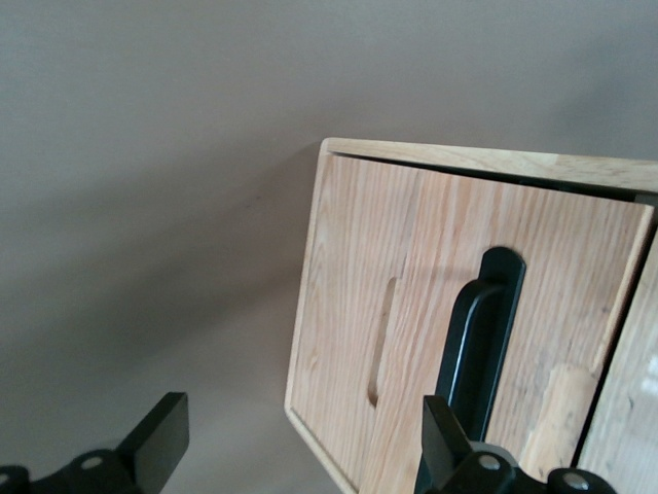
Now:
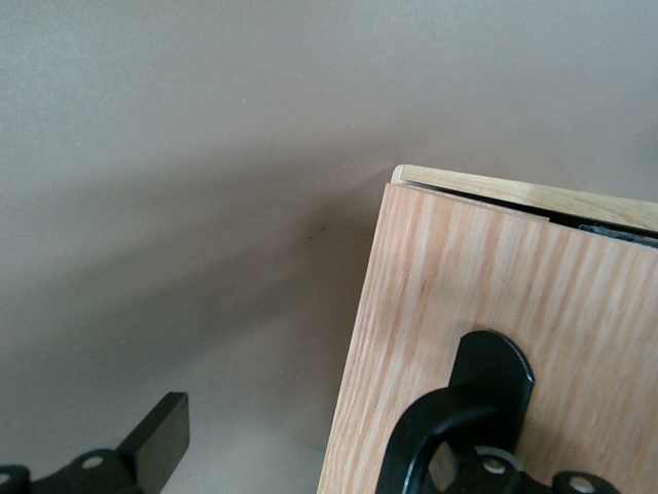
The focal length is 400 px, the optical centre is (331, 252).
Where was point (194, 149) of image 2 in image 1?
[133, 127]
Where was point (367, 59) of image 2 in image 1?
[289, 43]
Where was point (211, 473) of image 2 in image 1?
hidden
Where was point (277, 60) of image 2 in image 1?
[204, 45]
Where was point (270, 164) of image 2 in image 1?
[206, 139]
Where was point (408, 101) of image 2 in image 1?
[331, 81]
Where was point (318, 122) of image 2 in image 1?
[247, 101]
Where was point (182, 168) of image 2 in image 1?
[123, 144]
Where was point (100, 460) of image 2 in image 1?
on the gripper
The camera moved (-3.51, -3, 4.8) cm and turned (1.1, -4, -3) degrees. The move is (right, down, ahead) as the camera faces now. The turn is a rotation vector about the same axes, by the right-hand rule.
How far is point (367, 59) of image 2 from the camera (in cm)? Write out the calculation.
In image 1: (289, 43)
Lens distortion: small
Without the rotation = (289, 43) rotated by (-1.1, 4, 3) degrees = (328, 52)
Parallax in x = 328 - 367 = -39 px
Pixels from centre = 328 - 331 = -3 px
Depth = (focal length * move right - pixels from centre * move ahead) / parallax = (400 * (-3.51) - (-3) * 4.8) / (-39) = (-1404 - (-14.4)) / (-39) = -1389.6 / (-39) = 35.6 cm
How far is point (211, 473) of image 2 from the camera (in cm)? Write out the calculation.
In image 1: hidden, so can't triangulate
Depth: about 39.1 cm
